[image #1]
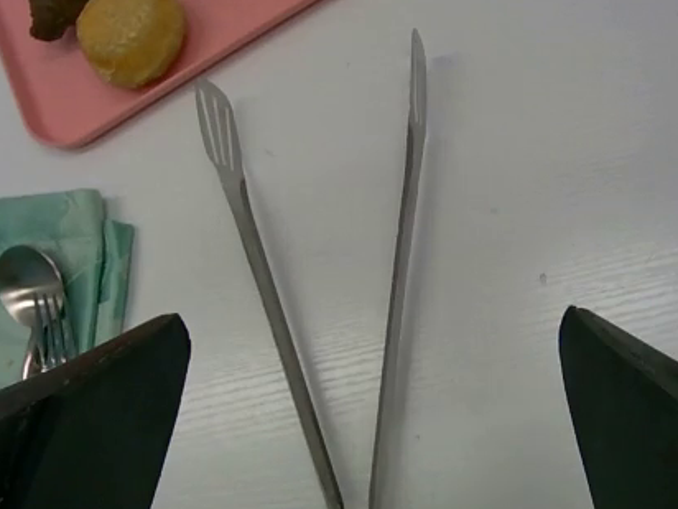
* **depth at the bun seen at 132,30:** 0.40 metres
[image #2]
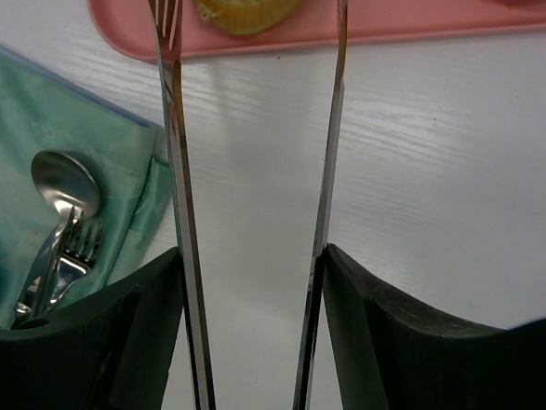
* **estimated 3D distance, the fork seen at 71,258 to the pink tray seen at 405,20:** 0.26 metres
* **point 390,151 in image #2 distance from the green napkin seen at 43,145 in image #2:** 0.22 metres
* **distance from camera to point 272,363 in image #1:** 0.36 metres
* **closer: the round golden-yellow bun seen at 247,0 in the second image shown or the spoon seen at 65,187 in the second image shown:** the round golden-yellow bun
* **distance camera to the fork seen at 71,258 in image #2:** 0.24 metres
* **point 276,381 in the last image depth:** 0.27 metres
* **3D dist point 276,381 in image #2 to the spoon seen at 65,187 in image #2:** 0.20 metres
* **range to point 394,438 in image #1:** 0.33 metres
